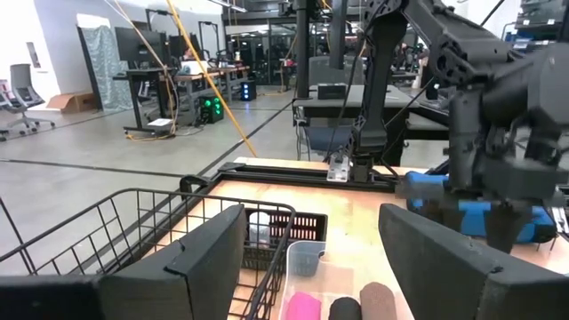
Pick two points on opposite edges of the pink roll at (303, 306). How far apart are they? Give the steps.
Actual span ≈ 3.9 cm
Edge pixels: (287, 306), (320, 306)
Span in pixels = 320 − 287 = 33 px
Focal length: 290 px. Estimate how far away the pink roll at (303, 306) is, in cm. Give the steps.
Depth = focal length × actual span ÷ span in pixels = 290 × 3.9 ÷ 33 = 34.3 cm
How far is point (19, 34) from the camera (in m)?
4.316
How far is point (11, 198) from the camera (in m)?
2.436
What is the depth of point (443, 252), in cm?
7.0
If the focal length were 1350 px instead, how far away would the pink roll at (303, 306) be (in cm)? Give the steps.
Depth = focal length × actual span ÷ span in pixels = 1350 × 3.9 ÷ 33 = 159.5 cm
